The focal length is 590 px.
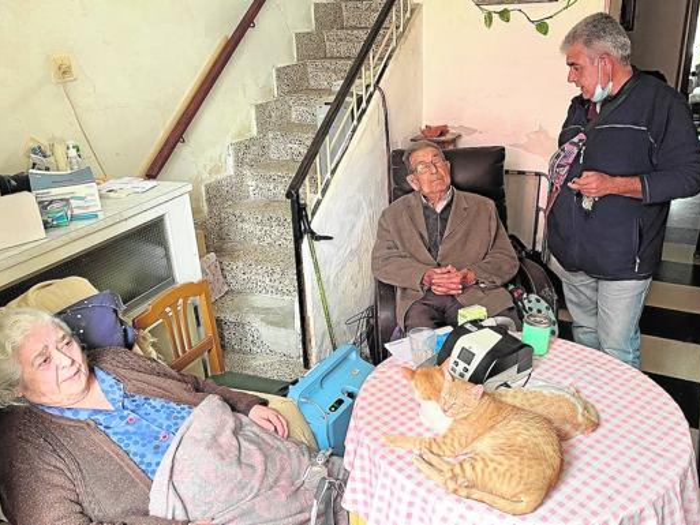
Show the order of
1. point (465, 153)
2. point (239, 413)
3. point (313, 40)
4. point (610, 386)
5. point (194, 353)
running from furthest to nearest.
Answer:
point (313, 40) → point (465, 153) → point (194, 353) → point (239, 413) → point (610, 386)

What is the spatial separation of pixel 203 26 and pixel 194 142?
633 mm

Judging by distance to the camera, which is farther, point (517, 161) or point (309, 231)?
point (517, 161)

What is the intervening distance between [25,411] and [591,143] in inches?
71.9

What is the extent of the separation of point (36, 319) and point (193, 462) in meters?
0.52

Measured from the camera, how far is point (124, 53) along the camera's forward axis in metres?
2.82

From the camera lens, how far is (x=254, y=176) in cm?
357

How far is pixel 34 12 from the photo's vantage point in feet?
7.82

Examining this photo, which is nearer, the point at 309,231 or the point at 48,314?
the point at 48,314

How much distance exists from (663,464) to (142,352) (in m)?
1.45

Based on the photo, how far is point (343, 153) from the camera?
2800 mm

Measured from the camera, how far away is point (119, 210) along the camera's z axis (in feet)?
6.66

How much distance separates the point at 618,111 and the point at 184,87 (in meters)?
2.22

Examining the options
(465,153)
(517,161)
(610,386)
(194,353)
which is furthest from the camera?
(517,161)

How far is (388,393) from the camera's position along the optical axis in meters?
1.51

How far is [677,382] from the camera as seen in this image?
255cm

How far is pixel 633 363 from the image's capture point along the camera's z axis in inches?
84.2

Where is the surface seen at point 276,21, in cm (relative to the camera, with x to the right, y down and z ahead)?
(-47, -153, 379)

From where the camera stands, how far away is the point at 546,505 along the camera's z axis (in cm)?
111

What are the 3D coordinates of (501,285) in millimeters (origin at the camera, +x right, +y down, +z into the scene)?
(616, 94, 2380)

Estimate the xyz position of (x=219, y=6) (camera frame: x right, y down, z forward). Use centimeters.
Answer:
(-73, -144, 337)

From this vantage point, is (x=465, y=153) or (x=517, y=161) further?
(x=517, y=161)

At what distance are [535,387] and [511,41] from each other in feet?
7.81
